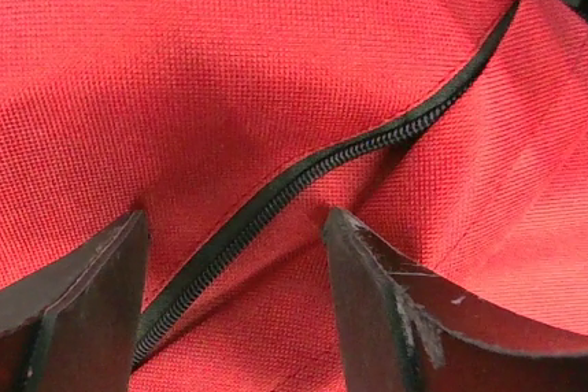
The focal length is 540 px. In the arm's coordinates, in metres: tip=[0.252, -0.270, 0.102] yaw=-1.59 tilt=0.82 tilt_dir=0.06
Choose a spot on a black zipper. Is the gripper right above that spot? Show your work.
Black zipper: pixel (217, 254)
Going straight down, the gripper lands at: (235, 224)
Error right in the picture ~ -0.005 m
Error up in the picture ~ -0.006 m
Picture right, in the arm's axes = (cos(yaw), sin(yaw)) = (cos(-1.59), sin(-1.59)) = (-0.019, -1.000)
Picture up, in the arm's axes = (-sin(yaw), cos(yaw)) = (1.000, -0.019)
Move = error right * picture right + error up * picture up = -0.005 * (-0.019, -1.000) + (-0.006) * (1.000, -0.019) = (-0.006, 0.005) m
New position = tip + move = (0.252, -0.270) + (-0.006, 0.005) = (0.246, -0.265) m
Length of the move = sqrt((-0.006)**2 + 0.005**2) = 0.008 m
Lined up (within 0.02 m)? 0.008 < 0.02, so yes
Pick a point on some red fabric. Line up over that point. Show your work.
Red fabric: pixel (58, 28)
Going straight down, the gripper lands at: (235, 224)
Error right in the picture ~ -0.042 m
Error up in the picture ~ 0.052 m
Picture right, in the arm's axes = (cos(yaw), sin(yaw)) = (cos(-1.59), sin(-1.59)) = (-0.019, -1.000)
Picture up, in the arm's axes = (-sin(yaw), cos(yaw)) = (1.000, -0.019)
Move = error right * picture right + error up * picture up = -0.042 * (-0.019, -1.000) + 0.052 * (1.000, -0.019) = (0.053, 0.041) m
New position = tip + move = (0.252, -0.270) + (0.053, 0.041) = (0.305, -0.229) m
Length of the move = sqrt(0.053**2 + 0.041**2) = 0.067 m
Lined up already (within 0.02 m)? 0.067 >= 0.02, so no
